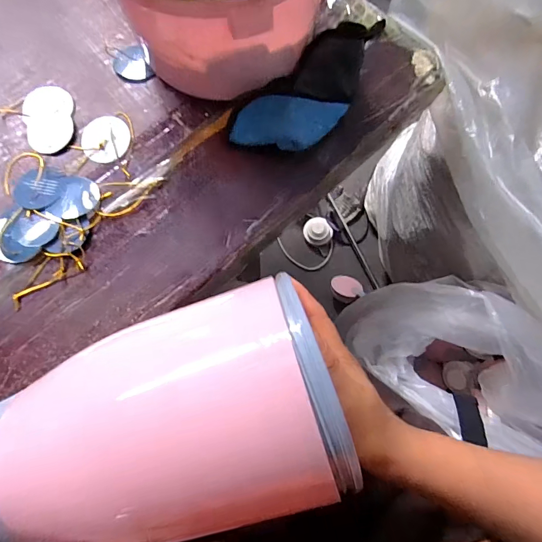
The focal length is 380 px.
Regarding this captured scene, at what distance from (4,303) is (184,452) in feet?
0.806

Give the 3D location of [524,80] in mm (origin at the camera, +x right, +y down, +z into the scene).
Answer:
(282, -212, 421)

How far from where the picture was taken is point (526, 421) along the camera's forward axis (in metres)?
0.481

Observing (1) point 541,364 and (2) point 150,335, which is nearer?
(2) point 150,335

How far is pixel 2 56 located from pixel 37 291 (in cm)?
28.3

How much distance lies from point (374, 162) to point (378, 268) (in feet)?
1.011

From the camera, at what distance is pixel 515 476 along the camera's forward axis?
0.901 feet

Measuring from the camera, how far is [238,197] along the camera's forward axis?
0.389 metres

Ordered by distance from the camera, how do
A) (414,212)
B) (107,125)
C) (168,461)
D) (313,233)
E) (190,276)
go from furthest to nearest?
(313,233) → (414,212) → (107,125) → (190,276) → (168,461)

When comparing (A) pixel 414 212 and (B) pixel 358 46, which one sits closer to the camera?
(B) pixel 358 46

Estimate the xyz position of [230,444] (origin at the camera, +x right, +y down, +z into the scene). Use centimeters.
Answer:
(-2.5, 10.8, 23.6)

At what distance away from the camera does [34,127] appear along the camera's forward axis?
407 millimetres

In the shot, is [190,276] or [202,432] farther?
[190,276]

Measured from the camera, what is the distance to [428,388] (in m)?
0.497

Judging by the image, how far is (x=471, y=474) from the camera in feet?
0.863

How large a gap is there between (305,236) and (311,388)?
0.946m

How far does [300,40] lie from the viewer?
1.254 feet

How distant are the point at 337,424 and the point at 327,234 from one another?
3.106 ft

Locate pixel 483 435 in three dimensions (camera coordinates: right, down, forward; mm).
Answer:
(253, 197, 452)

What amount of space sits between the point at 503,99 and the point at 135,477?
1.586 ft

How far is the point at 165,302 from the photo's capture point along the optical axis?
36.1 cm

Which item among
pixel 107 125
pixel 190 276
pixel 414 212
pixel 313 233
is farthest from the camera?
pixel 313 233

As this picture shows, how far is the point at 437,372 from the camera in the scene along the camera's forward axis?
718 mm
